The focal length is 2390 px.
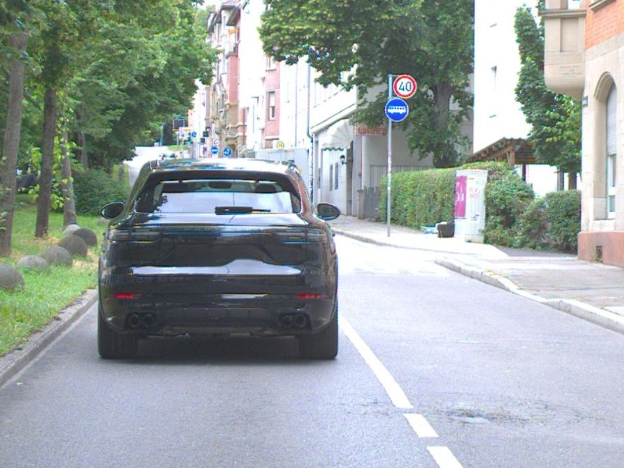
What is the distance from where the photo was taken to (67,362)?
19.2m

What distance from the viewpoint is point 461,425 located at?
14710 millimetres

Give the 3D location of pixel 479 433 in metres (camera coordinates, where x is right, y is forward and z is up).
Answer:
(1.00, 14.32, -1.18)

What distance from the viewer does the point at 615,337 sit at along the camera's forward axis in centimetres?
2454

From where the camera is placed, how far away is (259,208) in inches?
733

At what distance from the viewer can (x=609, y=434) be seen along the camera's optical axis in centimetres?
1460

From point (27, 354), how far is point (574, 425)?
5.44m

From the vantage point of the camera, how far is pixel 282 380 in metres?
17.9

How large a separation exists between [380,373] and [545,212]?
131 feet

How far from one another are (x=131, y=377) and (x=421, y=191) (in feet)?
189

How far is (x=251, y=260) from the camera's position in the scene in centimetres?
1859

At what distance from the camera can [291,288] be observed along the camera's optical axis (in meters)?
18.5

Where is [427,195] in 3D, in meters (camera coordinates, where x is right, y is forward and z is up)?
(3.55, 73.45, 1.17)

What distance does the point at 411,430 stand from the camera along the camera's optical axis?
14.6 meters

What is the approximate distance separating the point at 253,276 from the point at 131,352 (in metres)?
1.38

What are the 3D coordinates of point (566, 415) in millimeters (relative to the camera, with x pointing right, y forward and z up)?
(1671, 15736, -1189)
